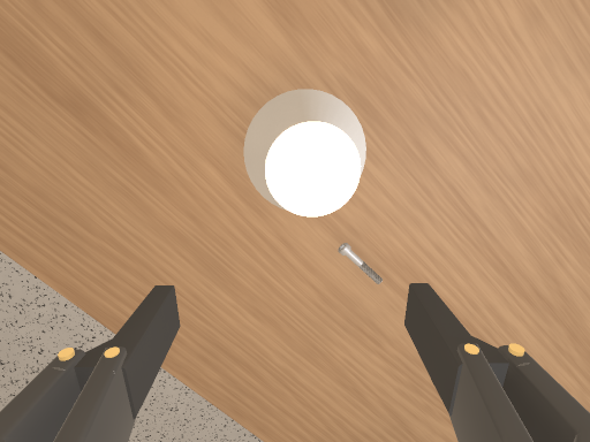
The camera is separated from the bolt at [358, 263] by 25.8 cm.
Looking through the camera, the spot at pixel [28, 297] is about 102.9 cm away.
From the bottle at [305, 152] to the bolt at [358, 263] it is 16.8 cm.
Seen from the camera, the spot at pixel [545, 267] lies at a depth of 27.3 cm.
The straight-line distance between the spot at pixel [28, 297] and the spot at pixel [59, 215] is 103.1 cm.
